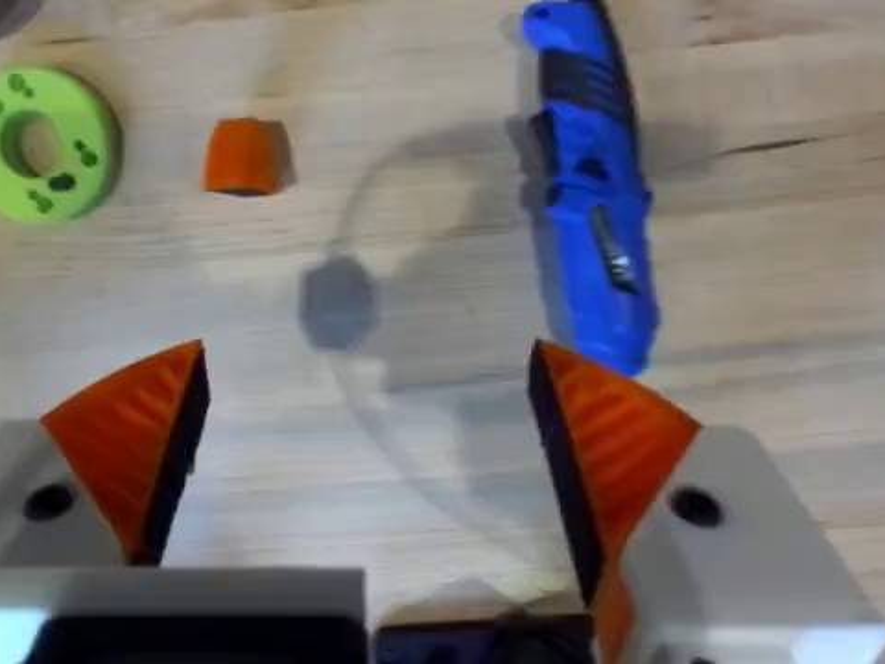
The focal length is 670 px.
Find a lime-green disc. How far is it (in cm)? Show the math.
Location: (28, 93)
Endpoints: (39, 69), (39, 222)
Span in pixels = 222 - 69 = 153 px
Physical span ~ 8.5 cm
Distance = focal length * physical span / span in pixels = 670 * 8.5 / 153 = 37.2 cm
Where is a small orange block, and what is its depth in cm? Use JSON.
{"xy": [242, 174], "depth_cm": 32.1}
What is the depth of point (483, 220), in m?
0.396
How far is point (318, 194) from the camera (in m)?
0.399
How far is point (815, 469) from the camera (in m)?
0.406
